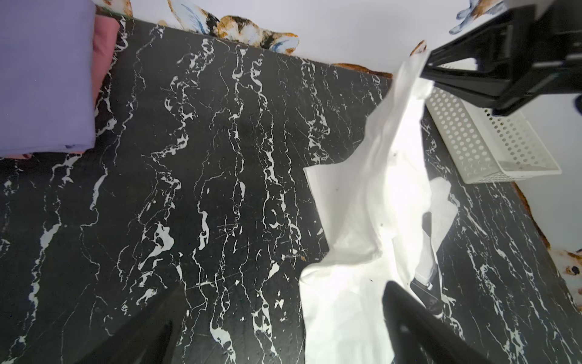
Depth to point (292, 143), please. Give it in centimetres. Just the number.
40.3
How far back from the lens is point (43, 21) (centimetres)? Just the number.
27.6
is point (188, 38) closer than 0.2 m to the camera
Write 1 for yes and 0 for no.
0
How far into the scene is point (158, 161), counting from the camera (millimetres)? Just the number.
316
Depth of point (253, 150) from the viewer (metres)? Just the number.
0.372
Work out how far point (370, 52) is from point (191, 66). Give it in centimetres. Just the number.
45.8
